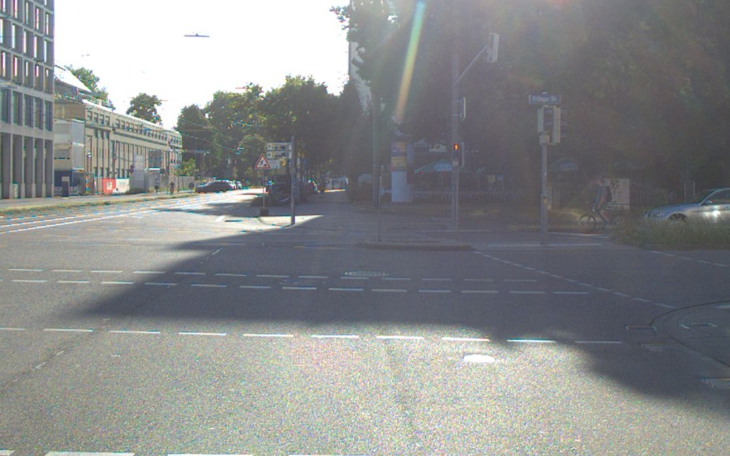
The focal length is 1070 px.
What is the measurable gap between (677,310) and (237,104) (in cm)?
6627

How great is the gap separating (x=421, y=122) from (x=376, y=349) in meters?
35.7

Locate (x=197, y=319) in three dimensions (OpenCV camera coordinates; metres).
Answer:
(-1.95, 1.01, 12.55)

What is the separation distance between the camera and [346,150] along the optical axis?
238ft

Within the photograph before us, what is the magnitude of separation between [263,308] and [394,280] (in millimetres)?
4354

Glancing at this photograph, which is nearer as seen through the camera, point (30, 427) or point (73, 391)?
point (30, 427)

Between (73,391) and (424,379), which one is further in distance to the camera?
(424,379)

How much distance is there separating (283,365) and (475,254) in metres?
13.9

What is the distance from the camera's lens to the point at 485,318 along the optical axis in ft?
42.7

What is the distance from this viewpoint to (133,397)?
798 centimetres

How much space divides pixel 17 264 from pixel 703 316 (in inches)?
483

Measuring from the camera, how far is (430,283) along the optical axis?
17298 millimetres

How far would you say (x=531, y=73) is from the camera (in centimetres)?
4299

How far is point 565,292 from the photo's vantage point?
1621 centimetres

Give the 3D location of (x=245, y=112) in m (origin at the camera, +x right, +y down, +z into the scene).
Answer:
(-8.78, -8.10, 78.36)

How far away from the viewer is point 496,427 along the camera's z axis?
721cm

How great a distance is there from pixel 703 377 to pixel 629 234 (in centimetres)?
1636

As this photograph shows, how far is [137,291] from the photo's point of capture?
15.4 metres

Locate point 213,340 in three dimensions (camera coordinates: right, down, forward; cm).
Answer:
(-151, 107, 1082)

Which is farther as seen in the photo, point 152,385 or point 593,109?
point 593,109

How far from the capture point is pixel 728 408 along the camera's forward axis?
7.99 meters

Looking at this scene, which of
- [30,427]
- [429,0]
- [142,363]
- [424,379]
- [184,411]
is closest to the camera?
[30,427]

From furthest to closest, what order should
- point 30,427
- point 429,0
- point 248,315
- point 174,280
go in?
point 429,0
point 174,280
point 248,315
point 30,427
